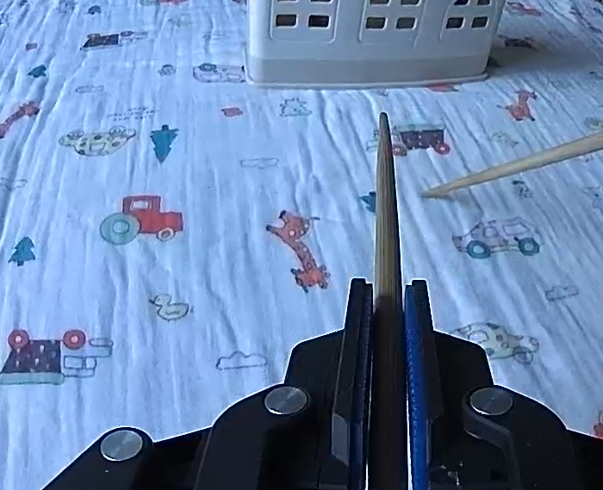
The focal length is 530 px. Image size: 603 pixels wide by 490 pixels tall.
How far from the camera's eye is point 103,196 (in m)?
0.290

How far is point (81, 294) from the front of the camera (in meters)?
0.248

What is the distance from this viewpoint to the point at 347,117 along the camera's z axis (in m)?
0.344

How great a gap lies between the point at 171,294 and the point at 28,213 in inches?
4.14

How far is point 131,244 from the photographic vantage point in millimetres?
271

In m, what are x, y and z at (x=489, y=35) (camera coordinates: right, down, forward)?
(0.143, -0.160, 0.368)

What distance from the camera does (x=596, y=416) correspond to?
21.4cm

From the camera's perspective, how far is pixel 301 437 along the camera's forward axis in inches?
3.25

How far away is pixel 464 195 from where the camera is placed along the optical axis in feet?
1.003

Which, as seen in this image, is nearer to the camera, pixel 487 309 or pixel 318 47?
pixel 487 309

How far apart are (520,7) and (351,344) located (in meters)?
0.546

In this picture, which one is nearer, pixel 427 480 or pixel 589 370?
pixel 427 480

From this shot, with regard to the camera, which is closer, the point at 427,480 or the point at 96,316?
the point at 427,480

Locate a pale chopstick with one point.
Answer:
[566, 152]

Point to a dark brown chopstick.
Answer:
[385, 200]

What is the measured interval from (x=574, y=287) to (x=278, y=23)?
0.251 metres

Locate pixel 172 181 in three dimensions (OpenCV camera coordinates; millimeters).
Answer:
(-75, -35, 302)

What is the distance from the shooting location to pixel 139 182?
0.300m

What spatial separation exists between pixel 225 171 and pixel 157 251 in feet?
0.224
